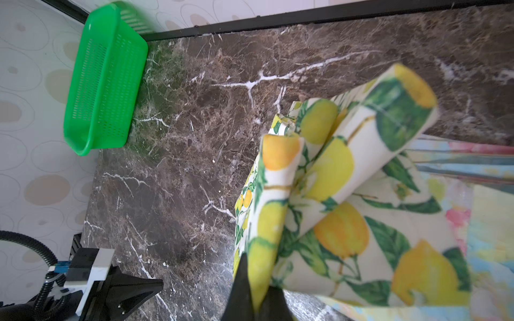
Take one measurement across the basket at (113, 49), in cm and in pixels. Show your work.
Physical size: about 31.7 cm
Edges: (89, 151), (120, 17)
Apparent size = sqrt((120 - 89)^2 + (151 - 17)^2) = 138 px
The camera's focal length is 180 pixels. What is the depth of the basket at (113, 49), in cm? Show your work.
Distance = focal length * physical size / apparent size = 180 * 31.7 / 138 = 41.3 cm
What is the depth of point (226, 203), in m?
0.326
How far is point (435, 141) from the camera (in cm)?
18.2
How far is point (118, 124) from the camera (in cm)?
50.5
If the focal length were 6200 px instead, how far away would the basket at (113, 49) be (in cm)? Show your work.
Distance = focal length * physical size / apparent size = 6200 * 31.7 / 138 = 1424.2 cm
